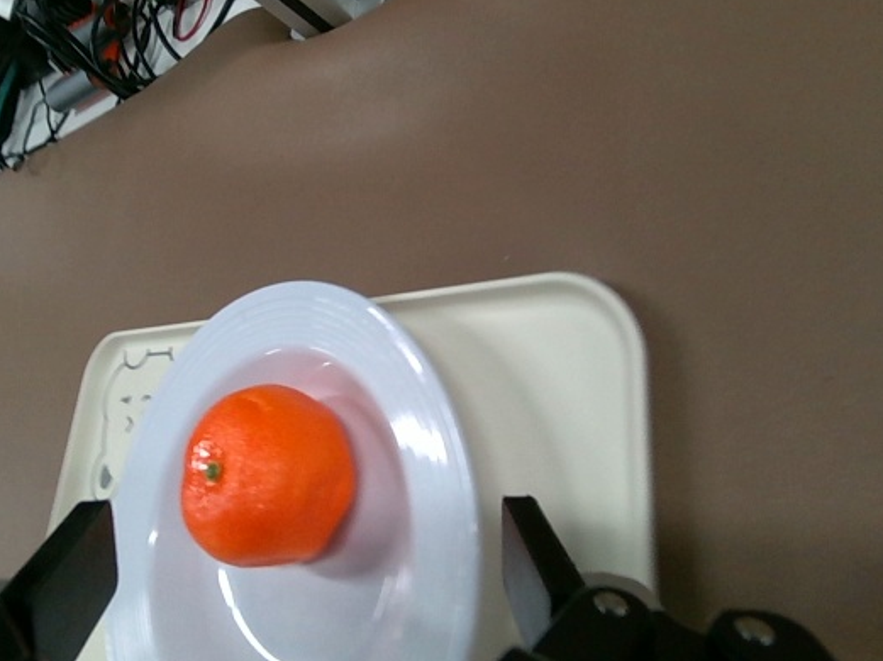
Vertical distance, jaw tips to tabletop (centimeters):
10.9
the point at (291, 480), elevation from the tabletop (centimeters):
4.8
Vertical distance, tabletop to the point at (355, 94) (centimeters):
0.0
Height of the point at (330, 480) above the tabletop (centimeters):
3.0
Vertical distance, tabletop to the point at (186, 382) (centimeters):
3.3
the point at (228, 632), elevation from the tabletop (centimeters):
1.7
